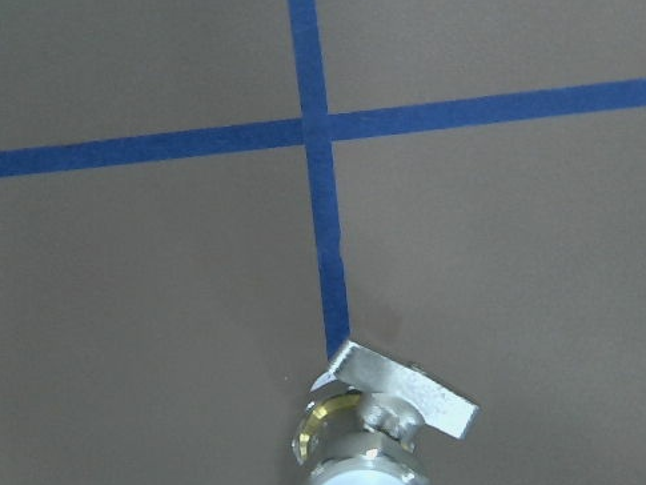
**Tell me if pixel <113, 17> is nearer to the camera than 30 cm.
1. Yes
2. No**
1. Yes

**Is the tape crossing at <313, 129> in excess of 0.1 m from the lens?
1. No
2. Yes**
2. Yes

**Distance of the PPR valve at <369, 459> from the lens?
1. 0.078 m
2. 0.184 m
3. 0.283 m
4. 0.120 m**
2. 0.184 m

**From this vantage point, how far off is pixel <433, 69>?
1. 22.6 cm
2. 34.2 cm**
1. 22.6 cm

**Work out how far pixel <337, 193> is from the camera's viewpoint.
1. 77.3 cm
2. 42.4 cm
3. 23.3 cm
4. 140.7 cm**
3. 23.3 cm

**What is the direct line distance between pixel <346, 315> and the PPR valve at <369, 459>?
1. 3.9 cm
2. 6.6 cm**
2. 6.6 cm

